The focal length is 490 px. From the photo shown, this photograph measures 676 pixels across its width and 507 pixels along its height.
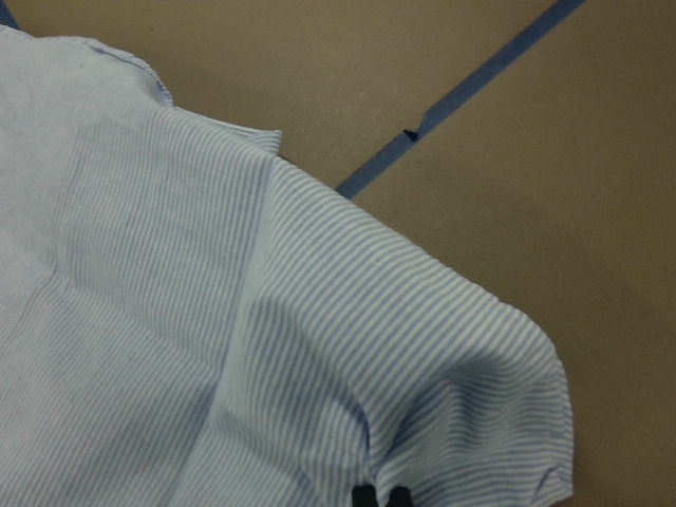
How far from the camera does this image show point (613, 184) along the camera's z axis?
19.8cm

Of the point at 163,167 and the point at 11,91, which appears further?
the point at 11,91

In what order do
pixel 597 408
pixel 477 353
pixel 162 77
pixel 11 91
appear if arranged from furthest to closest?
pixel 162 77 → pixel 11 91 → pixel 597 408 → pixel 477 353

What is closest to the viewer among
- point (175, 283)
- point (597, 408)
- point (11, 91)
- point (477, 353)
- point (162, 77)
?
point (477, 353)

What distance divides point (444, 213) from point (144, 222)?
12.6 cm

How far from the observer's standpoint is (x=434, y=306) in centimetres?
14.8

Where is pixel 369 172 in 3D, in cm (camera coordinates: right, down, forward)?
(1.4, -3.7, 22.8)

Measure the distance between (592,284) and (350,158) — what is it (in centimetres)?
11.8

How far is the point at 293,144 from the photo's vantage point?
0.248m

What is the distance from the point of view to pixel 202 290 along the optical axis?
0.193 metres

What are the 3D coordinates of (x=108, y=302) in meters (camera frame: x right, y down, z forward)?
(-0.101, 0.022, 0.213)

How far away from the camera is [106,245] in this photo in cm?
20.9

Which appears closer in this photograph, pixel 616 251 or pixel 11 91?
pixel 616 251

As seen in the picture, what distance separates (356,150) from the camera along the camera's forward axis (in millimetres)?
236

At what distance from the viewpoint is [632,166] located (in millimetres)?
199

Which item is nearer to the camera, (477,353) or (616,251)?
(477,353)

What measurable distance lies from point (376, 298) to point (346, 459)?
0.176 feet

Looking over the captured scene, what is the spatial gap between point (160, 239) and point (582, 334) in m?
0.167

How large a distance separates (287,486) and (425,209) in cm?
12.2

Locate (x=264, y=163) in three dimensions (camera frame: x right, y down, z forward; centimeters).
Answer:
(-2.8, -3.3, 18.4)

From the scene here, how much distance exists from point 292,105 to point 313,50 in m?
0.038

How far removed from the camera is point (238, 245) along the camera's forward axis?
0.188 metres

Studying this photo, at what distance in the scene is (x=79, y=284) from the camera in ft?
0.722
